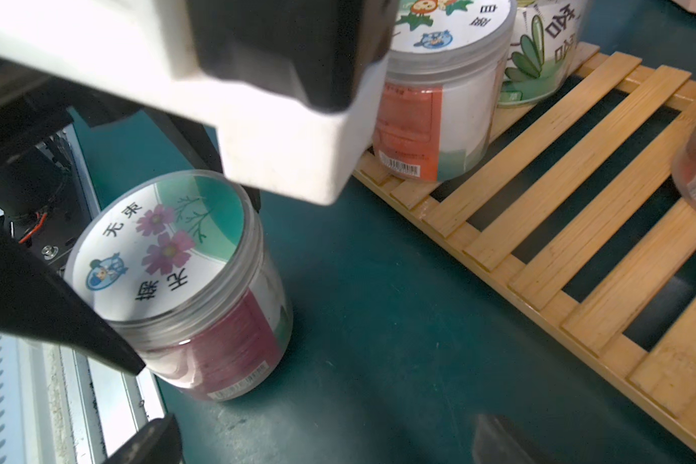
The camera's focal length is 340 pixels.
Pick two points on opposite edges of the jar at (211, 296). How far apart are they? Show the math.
Real size ≈ 12.1 cm
Edge pixels: (119, 198), (276, 365)
Size in the image = sqrt((276 - 119)^2 + (365 - 198)^2) = 229 px
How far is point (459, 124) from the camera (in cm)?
20.2
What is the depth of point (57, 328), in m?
0.113
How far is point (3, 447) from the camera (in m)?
0.226
